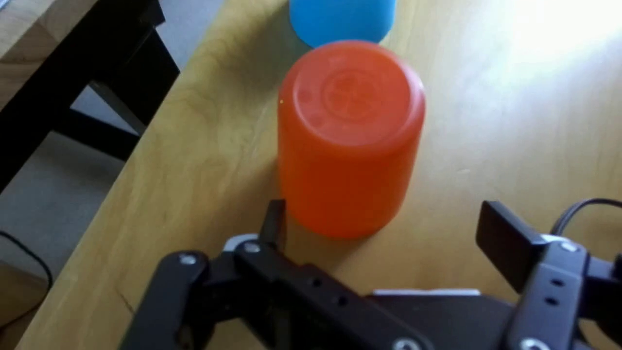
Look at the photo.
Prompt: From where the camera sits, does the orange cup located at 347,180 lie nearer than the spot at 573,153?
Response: yes

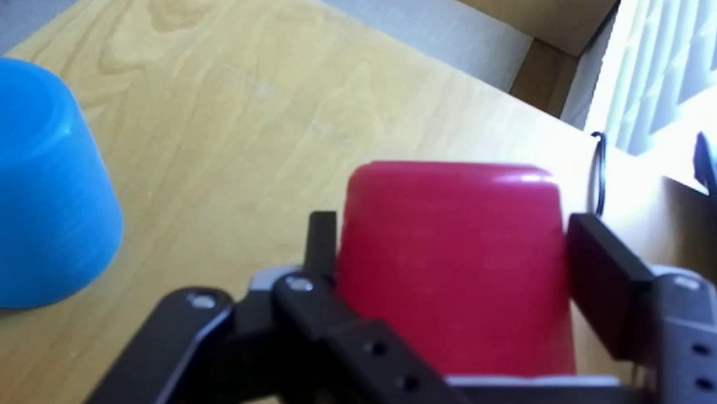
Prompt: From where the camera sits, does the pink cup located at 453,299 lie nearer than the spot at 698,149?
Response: yes

